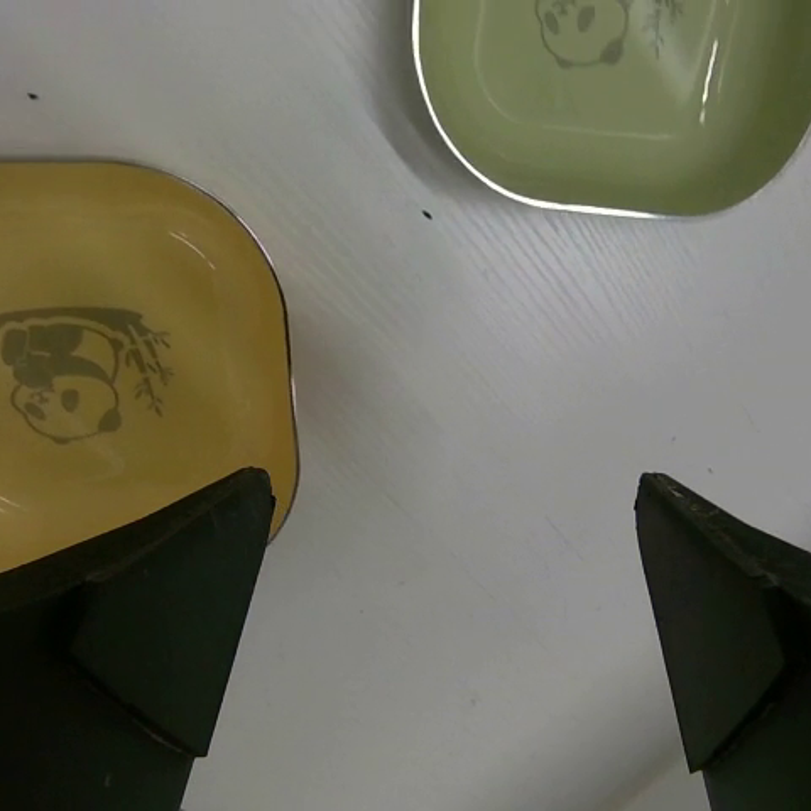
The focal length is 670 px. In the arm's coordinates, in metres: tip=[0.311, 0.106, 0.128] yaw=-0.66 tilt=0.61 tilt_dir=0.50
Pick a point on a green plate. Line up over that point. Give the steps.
Green plate: pixel (668, 108)
Spot straight below the gripper: (380, 360)
Gap right in the picture ≈ 0.111 m
Gap up in the picture ≈ 0.091 m
Picture right, in the arm's axes = (cos(yaw), sin(yaw)) = (cos(-0.66), sin(-0.66)) = (0.790, -0.613)
Picture up, in the arm's axes = (-sin(yaw), cos(yaw)) = (0.613, 0.790)
Move = gap right * picture right + gap up * picture up = 0.111 * (0.790, -0.613) + 0.091 * (0.613, 0.790) = (0.143, 0.004) m
Target = tip + move = (0.311, 0.106) + (0.143, 0.004) = (0.454, 0.110) m
Distance to move = sqrt(0.143^2 + 0.004^2) = 0.143 m
Lined up before the move (within 0.02 m)? 0.143 >= 0.02, so no
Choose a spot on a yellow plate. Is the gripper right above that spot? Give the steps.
Yellow plate: pixel (120, 372)
Spot straight below the gripper: (380, 360)
Gap right in the picture ≈ -0.093 m
Gap up in the picture ≈ 0.002 m
Picture right, in the arm's axes = (cos(yaw), sin(yaw)) = (cos(-0.66), sin(-0.66)) = (0.790, -0.613)
Picture up, in the arm's axes = (-sin(yaw), cos(yaw)) = (0.613, 0.790)
Move = gap right * picture right + gap up * picture up = -0.093 * (0.790, -0.613) + 0.002 * (0.613, 0.790) = (-0.072, 0.059) m
Target = tip + move = (0.311, 0.106) + (-0.072, 0.059) = (0.239, 0.165) m
Distance to move = sqrt((-0.072)^2 + 0.059^2) = 0.093 m
Lined up (within 0.02 m)? 0.093 >= 0.02, so no
